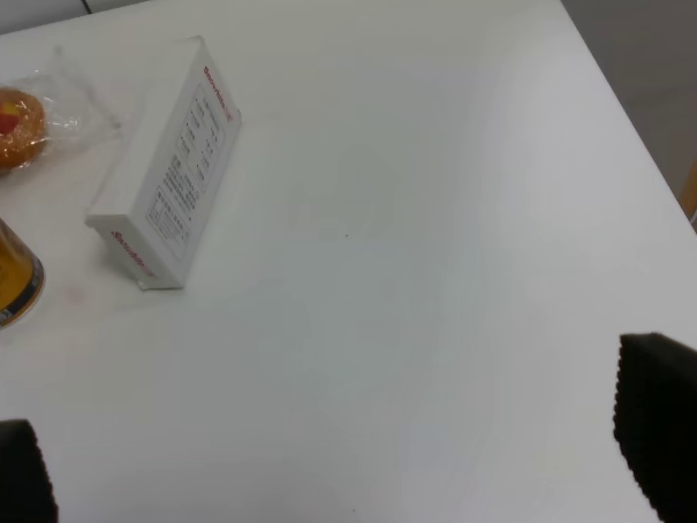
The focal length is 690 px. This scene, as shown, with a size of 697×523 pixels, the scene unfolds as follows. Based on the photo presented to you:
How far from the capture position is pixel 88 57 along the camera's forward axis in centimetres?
62.1

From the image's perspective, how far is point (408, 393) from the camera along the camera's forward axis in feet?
1.241

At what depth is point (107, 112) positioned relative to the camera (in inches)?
22.37

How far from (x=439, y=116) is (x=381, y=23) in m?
0.130

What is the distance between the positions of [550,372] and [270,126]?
0.926 feet

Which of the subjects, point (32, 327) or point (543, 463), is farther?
point (32, 327)

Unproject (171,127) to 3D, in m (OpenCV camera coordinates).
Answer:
(-0.112, -0.085, 0.441)

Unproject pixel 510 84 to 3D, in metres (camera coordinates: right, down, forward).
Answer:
(0.121, -0.132, 0.521)

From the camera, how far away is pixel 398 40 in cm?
57.3

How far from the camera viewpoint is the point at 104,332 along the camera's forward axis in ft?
1.427

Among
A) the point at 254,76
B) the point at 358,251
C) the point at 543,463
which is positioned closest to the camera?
the point at 543,463

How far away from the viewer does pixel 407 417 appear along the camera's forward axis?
370 mm

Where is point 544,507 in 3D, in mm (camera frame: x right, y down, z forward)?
(93, 117, 331)

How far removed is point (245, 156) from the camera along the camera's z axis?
0.515 meters

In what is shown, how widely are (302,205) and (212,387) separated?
5.62 inches

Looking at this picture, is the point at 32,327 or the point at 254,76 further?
the point at 254,76

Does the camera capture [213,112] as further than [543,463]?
Yes

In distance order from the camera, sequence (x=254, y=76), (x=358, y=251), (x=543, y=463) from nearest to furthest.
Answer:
1. (x=543, y=463)
2. (x=358, y=251)
3. (x=254, y=76)

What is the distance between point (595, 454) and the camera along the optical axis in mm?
343

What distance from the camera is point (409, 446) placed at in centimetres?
35.9

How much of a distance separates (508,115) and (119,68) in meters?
0.334

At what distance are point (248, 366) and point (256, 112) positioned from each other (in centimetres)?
22.7

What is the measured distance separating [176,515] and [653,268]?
0.296 metres
